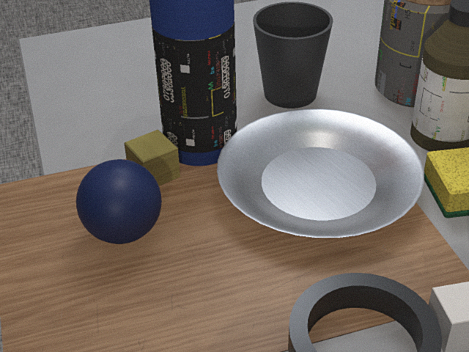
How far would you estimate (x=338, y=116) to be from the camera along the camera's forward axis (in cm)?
68.4

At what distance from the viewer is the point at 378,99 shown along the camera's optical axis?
742mm

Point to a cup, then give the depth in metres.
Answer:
[292, 56], 0.685 metres

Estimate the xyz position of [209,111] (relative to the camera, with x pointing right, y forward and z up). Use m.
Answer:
(-0.021, 0.626, 0.056)

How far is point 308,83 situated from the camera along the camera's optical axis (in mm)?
713

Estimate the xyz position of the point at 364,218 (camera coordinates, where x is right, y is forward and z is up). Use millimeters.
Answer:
(105, 587, -34)

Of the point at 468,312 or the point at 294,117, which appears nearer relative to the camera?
the point at 468,312

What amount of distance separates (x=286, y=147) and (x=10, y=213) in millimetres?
250

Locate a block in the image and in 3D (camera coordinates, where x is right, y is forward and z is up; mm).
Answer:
(154, 155), at (-67, 618, 17)

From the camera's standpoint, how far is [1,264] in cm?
57.1

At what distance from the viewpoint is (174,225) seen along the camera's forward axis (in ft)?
1.972

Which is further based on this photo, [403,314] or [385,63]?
[385,63]

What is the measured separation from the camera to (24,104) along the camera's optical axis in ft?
6.832

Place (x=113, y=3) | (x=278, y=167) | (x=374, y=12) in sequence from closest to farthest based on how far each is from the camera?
(x=278, y=167) < (x=374, y=12) < (x=113, y=3)

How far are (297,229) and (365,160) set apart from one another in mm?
121

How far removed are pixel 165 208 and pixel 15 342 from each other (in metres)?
0.168

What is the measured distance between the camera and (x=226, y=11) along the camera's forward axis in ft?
1.907

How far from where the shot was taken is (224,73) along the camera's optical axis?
613 millimetres

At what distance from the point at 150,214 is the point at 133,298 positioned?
0.213 ft
